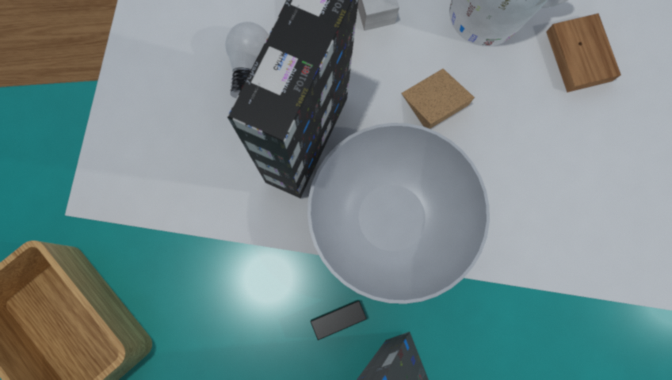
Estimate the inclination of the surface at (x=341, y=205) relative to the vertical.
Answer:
Around 54 deg.
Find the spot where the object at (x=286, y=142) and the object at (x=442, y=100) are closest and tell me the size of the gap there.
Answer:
Around 59 millimeters.
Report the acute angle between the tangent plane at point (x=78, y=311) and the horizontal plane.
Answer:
Around 0 deg.
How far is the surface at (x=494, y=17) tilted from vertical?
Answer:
Around 3 deg.
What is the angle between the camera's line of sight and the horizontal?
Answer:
Around 80 deg.
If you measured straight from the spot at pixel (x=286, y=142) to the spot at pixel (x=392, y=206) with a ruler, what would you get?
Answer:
Around 233 millimeters.
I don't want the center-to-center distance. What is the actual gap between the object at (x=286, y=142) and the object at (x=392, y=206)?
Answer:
Around 9 millimeters.
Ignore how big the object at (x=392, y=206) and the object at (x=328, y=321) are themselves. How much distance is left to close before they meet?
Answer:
Around 14 millimeters.
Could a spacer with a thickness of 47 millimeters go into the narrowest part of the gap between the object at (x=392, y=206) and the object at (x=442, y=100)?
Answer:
No.
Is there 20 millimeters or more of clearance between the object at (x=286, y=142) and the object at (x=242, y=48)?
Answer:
Yes.
